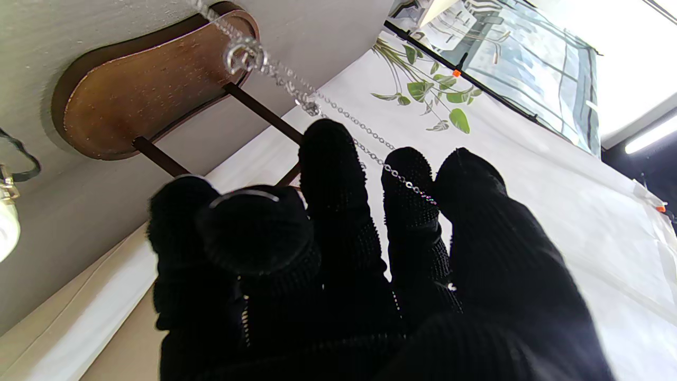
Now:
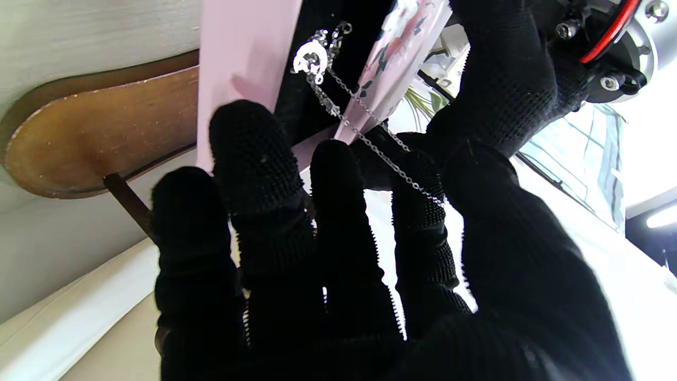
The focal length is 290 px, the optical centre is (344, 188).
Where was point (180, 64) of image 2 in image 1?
[184, 29]
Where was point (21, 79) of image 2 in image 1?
[67, 51]
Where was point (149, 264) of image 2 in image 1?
hidden
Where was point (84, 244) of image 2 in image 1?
[120, 209]
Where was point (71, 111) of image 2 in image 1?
[107, 76]
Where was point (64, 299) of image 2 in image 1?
[110, 261]
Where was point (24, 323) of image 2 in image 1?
[81, 283]
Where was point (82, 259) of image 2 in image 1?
[120, 224]
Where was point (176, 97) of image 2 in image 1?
[183, 61]
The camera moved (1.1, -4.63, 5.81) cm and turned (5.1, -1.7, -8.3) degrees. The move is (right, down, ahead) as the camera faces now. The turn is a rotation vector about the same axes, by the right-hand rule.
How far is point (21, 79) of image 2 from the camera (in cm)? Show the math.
Match in image 1: (67, 51)
Lens distortion: too large to triangulate
Depth by eye ≈ 17.7 cm
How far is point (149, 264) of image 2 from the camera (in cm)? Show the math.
Match in image 1: hidden, so can't triangulate
Depth by eye ≈ 42.1 cm
